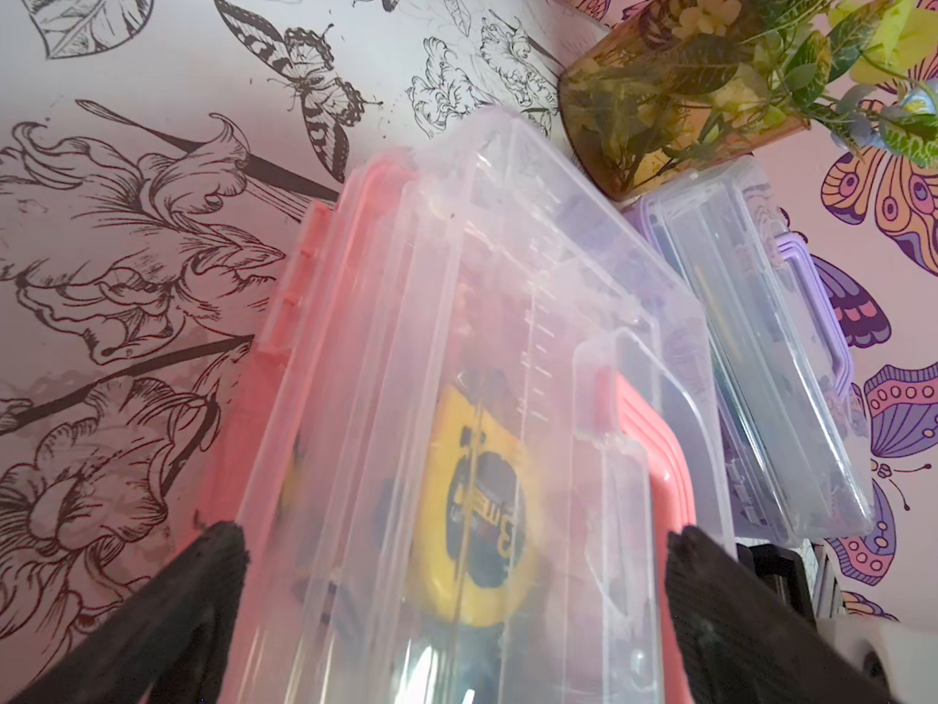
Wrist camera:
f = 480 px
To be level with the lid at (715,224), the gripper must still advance 10 inches.
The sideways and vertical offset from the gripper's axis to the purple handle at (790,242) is 10 inches to the right and 2 inches down.
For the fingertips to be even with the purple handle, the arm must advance 11 inches.
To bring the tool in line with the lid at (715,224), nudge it right.
